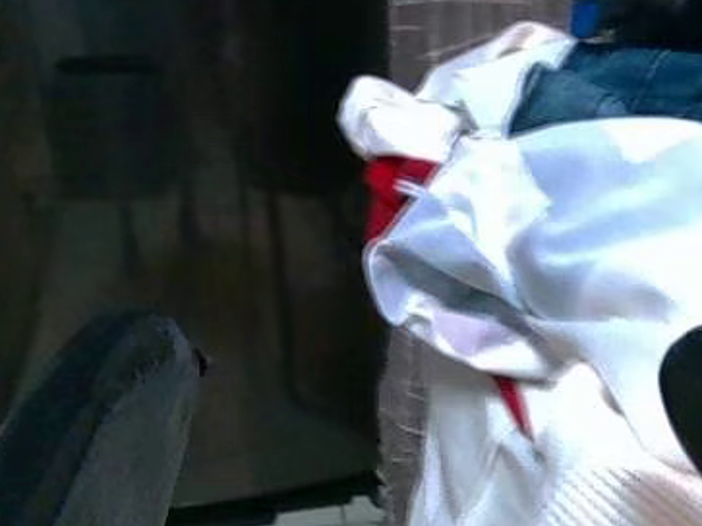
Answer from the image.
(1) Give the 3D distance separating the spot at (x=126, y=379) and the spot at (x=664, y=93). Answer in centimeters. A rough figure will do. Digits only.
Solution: 21
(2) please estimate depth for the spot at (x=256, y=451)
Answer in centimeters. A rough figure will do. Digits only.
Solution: 92
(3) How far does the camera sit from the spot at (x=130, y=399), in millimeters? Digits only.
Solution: 77
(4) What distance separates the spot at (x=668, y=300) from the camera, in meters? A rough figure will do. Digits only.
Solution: 0.16
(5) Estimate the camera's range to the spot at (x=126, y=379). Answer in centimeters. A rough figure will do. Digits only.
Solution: 8
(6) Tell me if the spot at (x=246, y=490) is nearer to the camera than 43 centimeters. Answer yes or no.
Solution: No.
